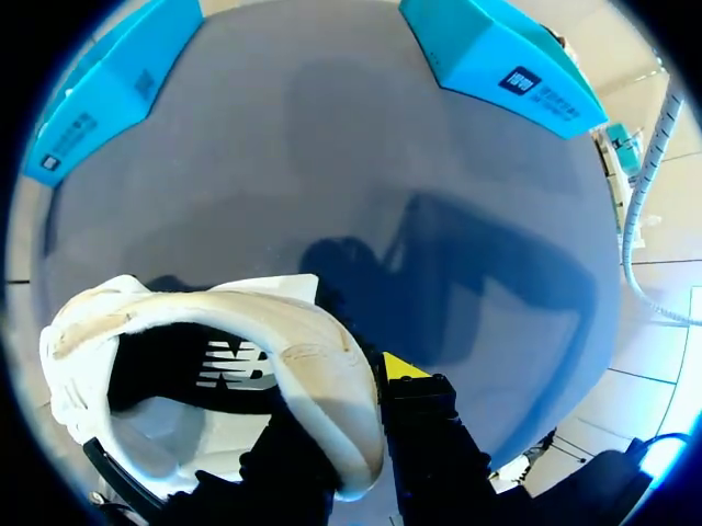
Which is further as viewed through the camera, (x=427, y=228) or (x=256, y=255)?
(x=427, y=228)

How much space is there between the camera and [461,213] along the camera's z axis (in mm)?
231

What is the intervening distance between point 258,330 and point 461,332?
0.701ft

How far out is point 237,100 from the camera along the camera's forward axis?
0.586 ft

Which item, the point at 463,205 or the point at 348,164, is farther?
the point at 463,205

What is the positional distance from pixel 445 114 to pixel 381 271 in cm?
21.8

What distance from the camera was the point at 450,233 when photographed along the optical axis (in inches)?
8.95

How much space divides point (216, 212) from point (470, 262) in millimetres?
261

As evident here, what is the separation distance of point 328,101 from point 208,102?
14.9cm

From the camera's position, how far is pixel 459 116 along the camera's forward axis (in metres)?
0.237

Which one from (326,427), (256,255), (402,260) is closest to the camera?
(326,427)

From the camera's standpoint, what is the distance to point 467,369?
0.231 meters

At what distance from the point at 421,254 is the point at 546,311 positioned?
0.237m

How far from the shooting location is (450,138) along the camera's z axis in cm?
23.2

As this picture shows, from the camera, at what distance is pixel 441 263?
22.4cm

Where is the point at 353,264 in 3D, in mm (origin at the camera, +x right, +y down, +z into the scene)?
(-11, -4, 205)

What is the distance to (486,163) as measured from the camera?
0.243m

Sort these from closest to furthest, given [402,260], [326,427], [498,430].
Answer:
[326,427]
[402,260]
[498,430]

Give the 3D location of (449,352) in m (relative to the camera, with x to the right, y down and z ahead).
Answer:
(0.089, 0.089, 0.225)

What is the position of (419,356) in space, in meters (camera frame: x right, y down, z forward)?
(0.054, 0.088, 0.218)

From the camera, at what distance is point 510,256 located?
24.7 cm

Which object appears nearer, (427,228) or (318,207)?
(318,207)
